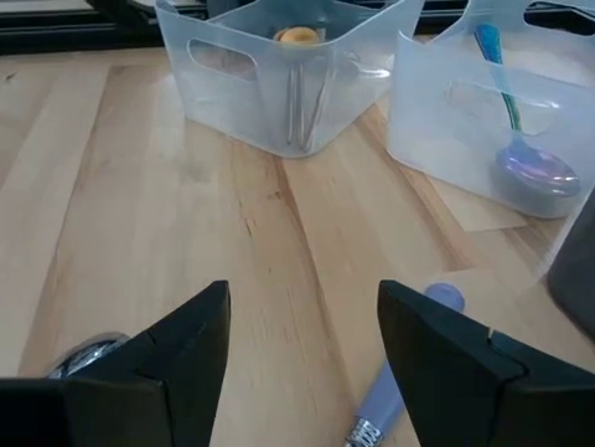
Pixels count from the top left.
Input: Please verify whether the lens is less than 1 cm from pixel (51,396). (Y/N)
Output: N
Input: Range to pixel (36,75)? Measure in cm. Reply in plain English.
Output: 35.7 cm.
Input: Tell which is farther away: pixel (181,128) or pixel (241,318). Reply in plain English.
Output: My answer is pixel (181,128).
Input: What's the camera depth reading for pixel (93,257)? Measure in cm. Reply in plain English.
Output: The camera is 20.9 cm from pixel (93,257).
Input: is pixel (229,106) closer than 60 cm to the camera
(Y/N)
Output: Y
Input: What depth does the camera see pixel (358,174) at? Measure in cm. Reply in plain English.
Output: 27.4 cm or so.
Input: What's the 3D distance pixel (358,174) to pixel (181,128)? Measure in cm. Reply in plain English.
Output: Best guess: 14.0 cm.
